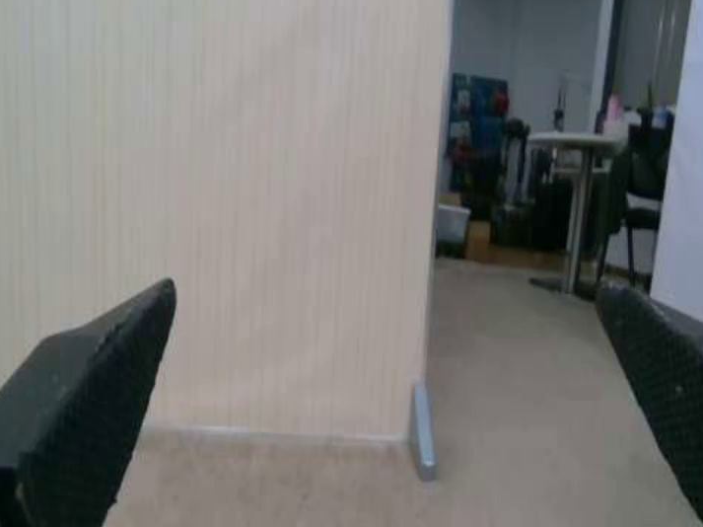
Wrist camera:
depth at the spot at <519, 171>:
508.0 centimeters.
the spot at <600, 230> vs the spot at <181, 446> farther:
The spot at <600, 230>.
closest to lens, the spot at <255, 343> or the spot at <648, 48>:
The spot at <255, 343>.
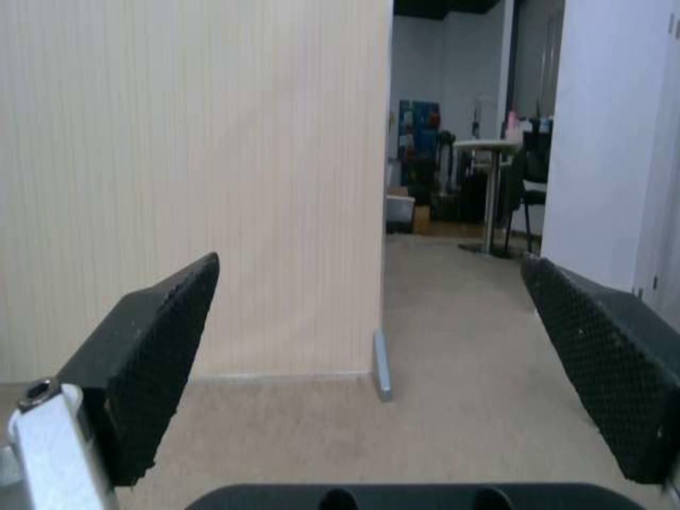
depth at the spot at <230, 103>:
90.5 centimeters.
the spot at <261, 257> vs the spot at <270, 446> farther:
The spot at <261, 257>.
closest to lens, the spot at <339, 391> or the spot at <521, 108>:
The spot at <339, 391>.
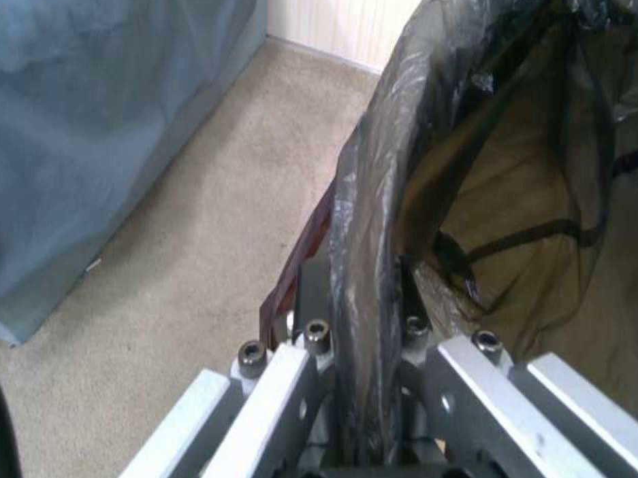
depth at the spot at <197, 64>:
51.6 centimeters.
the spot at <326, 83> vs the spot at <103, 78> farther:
The spot at <326, 83>.
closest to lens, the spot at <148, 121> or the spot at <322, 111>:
The spot at <148, 121>.
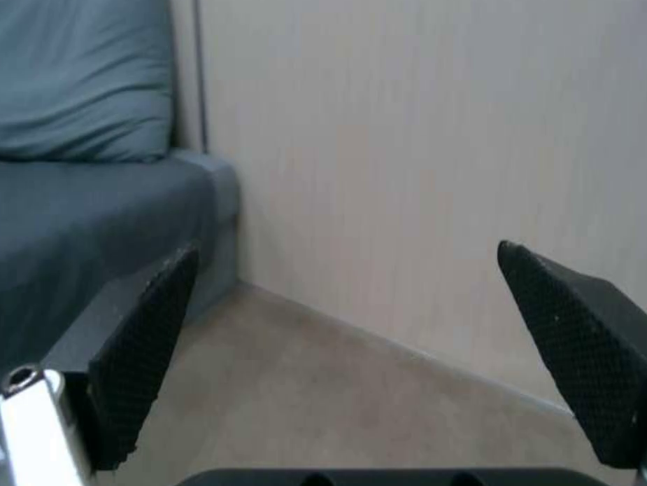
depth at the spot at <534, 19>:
54.0 centimeters.
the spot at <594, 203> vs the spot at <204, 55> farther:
The spot at <204, 55>.
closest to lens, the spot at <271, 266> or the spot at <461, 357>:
The spot at <461, 357>.
